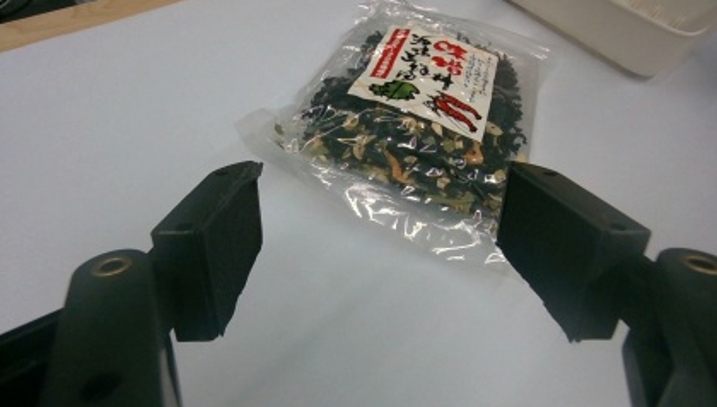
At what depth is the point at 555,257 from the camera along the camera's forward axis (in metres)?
0.084

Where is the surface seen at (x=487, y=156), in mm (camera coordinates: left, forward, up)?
(-88, 252, 32)

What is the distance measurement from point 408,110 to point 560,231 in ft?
0.618

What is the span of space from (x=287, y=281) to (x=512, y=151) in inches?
7.04

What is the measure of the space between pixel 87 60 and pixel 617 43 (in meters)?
0.469

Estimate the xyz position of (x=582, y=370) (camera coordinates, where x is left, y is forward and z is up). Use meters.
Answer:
(-0.122, 0.200, -0.090)

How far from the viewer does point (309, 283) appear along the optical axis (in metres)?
0.209

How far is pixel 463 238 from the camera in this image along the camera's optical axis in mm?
226

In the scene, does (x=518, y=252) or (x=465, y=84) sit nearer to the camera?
(x=518, y=252)

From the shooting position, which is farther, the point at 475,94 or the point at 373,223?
the point at 475,94

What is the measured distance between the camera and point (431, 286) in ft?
0.710

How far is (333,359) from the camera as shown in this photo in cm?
18.7

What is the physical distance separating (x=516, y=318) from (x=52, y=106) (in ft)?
1.114

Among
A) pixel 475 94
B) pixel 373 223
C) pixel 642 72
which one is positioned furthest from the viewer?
pixel 642 72

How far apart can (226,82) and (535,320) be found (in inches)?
10.87

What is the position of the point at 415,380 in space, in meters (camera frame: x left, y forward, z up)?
(-0.029, 0.187, -0.089)

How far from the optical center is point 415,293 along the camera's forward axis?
213 millimetres

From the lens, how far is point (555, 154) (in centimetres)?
29.1

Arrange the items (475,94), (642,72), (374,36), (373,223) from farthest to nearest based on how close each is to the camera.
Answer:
(642,72)
(374,36)
(475,94)
(373,223)

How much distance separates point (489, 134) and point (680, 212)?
15.6 cm

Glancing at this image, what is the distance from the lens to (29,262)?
0.645ft

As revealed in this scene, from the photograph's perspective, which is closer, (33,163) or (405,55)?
(33,163)

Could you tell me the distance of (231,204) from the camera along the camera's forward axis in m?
0.086
